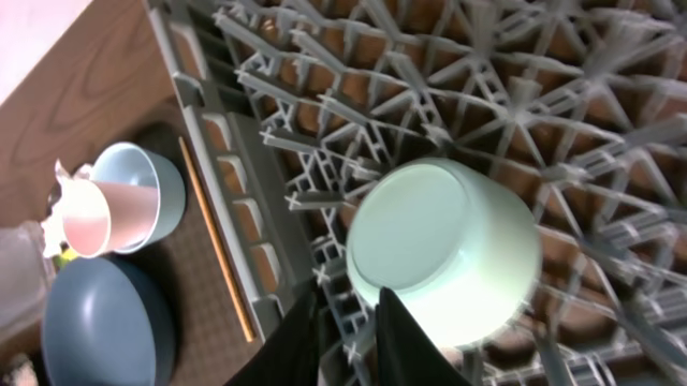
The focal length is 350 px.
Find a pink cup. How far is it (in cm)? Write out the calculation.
Position in the image: (108, 209)
Edges: (110, 183), (110, 251)
Size in pixels = 251 − 183 = 68 px
Real size ≈ 6.6 cm
Depth = focal length × real size ÷ size in pixels = 350 × 6.6 ÷ 68 = 34.0 cm
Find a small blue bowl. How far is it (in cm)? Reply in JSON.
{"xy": [108, 327], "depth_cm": 45.5}
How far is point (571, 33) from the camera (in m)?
0.24
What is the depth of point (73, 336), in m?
0.45
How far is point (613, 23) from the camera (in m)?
0.23
